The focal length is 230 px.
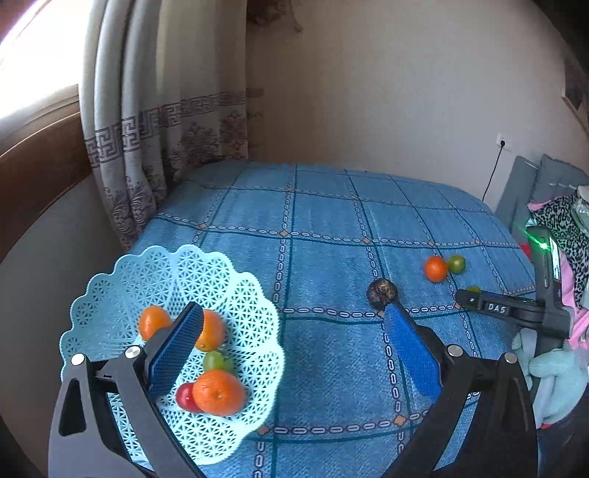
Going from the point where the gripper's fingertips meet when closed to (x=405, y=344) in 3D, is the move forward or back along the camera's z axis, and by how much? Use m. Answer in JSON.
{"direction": "back", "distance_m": 0.044}

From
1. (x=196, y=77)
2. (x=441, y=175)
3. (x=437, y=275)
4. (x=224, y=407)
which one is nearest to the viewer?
(x=224, y=407)

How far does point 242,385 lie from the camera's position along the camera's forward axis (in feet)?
0.469

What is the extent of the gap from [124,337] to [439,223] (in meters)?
0.535

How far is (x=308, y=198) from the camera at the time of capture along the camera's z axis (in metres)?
0.410

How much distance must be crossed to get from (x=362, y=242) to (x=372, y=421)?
0.815 feet

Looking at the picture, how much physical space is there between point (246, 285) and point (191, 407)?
0.400ft

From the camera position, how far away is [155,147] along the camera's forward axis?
0.313m

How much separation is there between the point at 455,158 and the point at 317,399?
56.04 inches

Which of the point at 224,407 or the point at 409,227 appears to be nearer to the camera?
the point at 224,407

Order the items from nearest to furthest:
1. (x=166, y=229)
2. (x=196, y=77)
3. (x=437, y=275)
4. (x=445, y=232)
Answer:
1. (x=437, y=275)
2. (x=166, y=229)
3. (x=445, y=232)
4. (x=196, y=77)

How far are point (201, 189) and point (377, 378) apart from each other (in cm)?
41.3

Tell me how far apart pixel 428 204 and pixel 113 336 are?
0.593 m

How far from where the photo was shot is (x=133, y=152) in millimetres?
236

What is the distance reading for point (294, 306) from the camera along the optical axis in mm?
240

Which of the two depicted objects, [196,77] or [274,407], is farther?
[196,77]

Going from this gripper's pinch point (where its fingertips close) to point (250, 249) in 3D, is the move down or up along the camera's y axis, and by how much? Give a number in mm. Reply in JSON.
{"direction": "up", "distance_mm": 24}

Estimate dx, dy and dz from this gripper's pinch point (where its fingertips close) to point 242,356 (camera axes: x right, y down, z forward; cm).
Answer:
(-4.4, 6.8, 4.9)

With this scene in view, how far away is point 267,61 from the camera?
2.724ft

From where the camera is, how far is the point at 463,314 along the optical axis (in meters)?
0.232

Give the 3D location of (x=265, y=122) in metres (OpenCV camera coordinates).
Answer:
(-0.135, -0.603, 1.034)

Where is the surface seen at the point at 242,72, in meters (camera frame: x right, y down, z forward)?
(-0.165, -0.555, 0.583)

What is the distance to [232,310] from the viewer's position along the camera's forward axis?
0.208 meters

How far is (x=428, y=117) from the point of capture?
918mm

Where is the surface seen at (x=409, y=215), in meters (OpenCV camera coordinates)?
(0.228, -0.050, 0.398)

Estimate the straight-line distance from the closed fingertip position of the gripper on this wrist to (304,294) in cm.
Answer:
12.7

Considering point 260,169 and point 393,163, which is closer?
point 260,169
